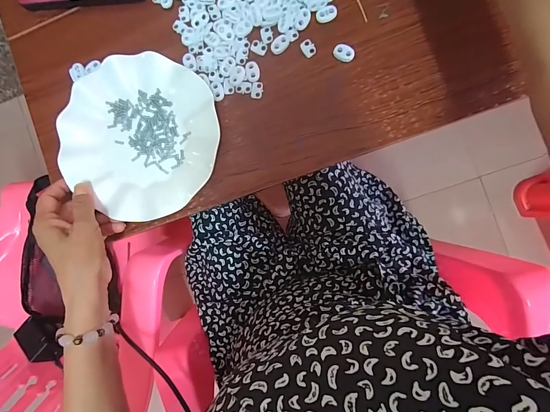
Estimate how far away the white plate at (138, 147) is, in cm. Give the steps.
Edge pixels: (144, 51), (144, 222)
Physical size ≈ 19.8 cm
Size in the image = 222 - 51 = 171 px
Focal length ≈ 300 px
Distance = focal length · physical size / size in the image = 300 · 19.8 / 171 = 34.7 cm
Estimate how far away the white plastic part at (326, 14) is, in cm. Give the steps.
Edge pixels: (315, 14), (337, 14)
Physical size ≈ 2.4 cm
Size in the image = 337 - 315 = 22 px
Distance = focal length · physical size / size in the image = 300 · 2.4 / 22 = 32.7 cm
